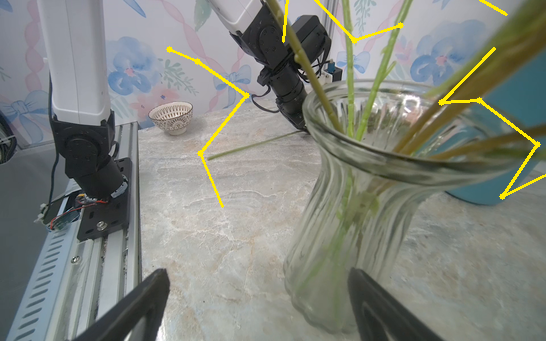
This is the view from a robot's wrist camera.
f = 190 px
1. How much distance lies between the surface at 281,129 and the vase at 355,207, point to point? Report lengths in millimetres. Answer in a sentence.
It's about 435 mm.
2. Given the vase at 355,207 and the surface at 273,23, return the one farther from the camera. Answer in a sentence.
I think the surface at 273,23.
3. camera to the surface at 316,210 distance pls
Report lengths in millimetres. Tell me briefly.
149 mm.
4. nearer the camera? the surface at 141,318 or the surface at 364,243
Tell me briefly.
The surface at 141,318, I think.
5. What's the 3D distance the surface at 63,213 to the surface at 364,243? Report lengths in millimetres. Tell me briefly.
About 478 mm.
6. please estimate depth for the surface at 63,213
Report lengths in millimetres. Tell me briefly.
347 mm from the camera.
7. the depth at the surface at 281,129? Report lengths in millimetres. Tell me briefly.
About 534 mm.
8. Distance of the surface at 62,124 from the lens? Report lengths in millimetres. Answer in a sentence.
The camera is 269 mm from the surface at 62,124.
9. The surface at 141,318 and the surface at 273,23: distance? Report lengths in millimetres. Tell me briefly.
Just about 352 mm.
